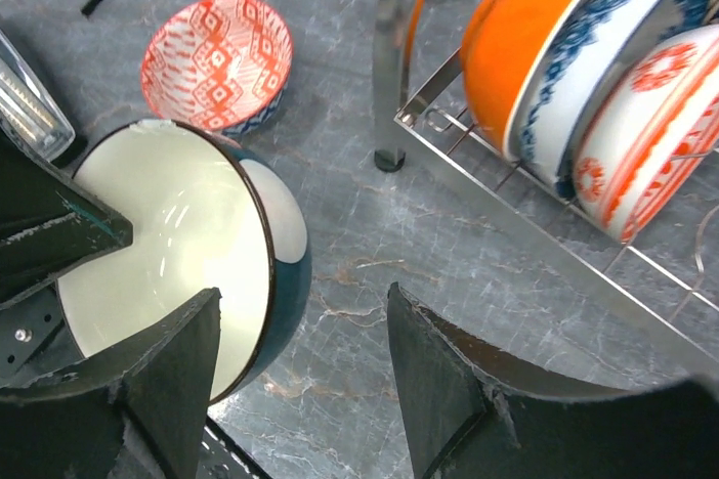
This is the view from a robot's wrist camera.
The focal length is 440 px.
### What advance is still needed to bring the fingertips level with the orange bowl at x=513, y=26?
0.137 m

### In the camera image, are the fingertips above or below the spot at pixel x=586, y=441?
above

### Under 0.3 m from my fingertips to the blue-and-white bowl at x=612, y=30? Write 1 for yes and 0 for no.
1

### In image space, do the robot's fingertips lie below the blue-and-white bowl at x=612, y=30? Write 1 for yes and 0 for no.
1

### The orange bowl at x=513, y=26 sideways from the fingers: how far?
right: 0.101 m

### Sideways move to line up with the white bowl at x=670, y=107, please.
right: 0.154 m

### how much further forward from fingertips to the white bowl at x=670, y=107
0.081 m

